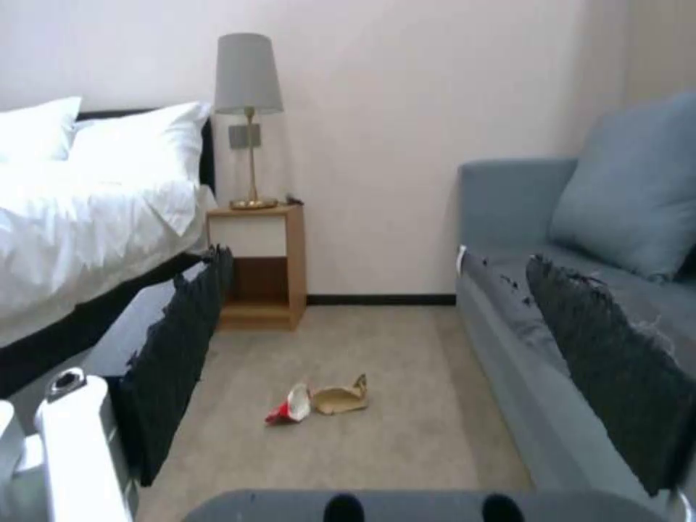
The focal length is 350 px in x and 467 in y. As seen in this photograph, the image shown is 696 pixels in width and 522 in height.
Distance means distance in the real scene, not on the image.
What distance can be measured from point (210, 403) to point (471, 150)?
4.849 feet

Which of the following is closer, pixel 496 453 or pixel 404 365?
pixel 496 453

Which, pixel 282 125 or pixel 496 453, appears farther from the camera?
pixel 282 125

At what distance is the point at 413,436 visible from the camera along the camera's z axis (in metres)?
1.010

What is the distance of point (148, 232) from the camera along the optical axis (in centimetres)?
125.6

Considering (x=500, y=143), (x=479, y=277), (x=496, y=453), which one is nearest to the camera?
(x=496, y=453)

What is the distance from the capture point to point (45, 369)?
924 millimetres

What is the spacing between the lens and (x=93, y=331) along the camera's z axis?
1065 mm

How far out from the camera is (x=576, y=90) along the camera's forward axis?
1701 mm

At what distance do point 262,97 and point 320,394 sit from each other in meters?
1.029

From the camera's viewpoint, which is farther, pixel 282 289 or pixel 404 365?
pixel 282 289

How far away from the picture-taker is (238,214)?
5.300ft

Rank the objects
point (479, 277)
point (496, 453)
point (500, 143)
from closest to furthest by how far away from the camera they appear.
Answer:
point (496, 453), point (479, 277), point (500, 143)

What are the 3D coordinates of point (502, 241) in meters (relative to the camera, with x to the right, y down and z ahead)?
(0.713, -0.076, 1.638)

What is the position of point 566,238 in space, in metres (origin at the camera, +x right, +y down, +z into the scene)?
(0.893, -0.079, 1.440)

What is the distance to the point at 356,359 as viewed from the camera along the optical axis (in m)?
1.427

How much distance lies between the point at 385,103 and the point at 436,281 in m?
0.756

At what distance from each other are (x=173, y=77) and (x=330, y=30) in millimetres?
878

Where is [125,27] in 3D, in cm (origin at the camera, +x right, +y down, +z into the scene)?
(-120.2, -95.2, 187.8)

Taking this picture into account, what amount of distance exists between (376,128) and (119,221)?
3.961 feet

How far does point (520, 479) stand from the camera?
86.1 cm

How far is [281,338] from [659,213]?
4.627 feet

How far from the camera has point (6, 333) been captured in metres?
0.788
